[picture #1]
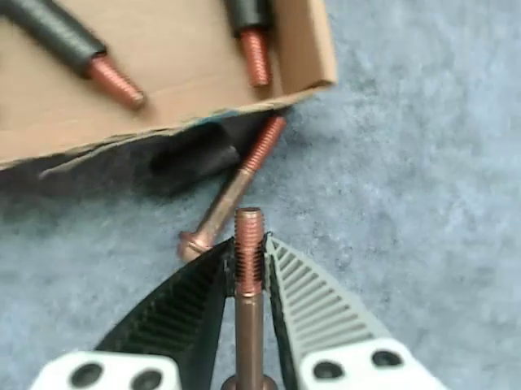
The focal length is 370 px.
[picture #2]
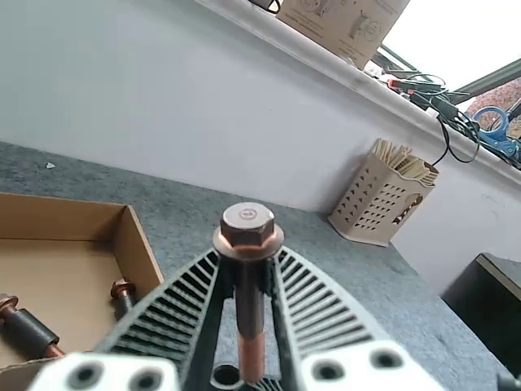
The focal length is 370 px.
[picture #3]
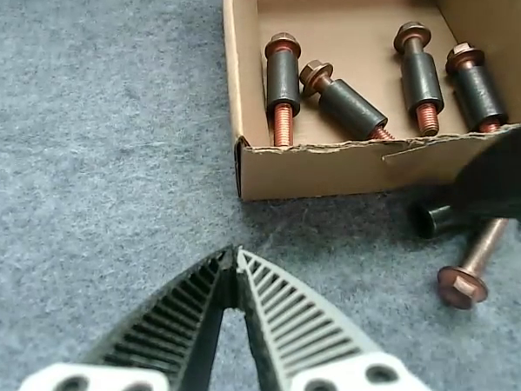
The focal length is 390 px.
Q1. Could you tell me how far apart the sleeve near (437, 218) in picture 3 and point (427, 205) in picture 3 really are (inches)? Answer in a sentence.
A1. The estimated distance from point (427, 205) in picture 3 to the sleeve near (437, 218) in picture 3 is 0.3 inches.

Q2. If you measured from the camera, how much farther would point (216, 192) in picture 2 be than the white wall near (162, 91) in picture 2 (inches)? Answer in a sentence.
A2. The depth gap between the white wall near (162, 91) in picture 2 and the farther point (216, 192) in picture 2 is 5.1 inches.

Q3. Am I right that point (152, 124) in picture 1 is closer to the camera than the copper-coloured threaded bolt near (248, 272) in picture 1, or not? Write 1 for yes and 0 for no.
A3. 0

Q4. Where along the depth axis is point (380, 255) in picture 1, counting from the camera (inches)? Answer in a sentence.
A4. By my estimate, point (380, 255) in picture 1 is 7.2 inches from the camera.

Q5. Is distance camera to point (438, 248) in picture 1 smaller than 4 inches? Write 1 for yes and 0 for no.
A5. 0

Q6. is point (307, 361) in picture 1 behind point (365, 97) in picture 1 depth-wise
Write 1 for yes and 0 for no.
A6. 0

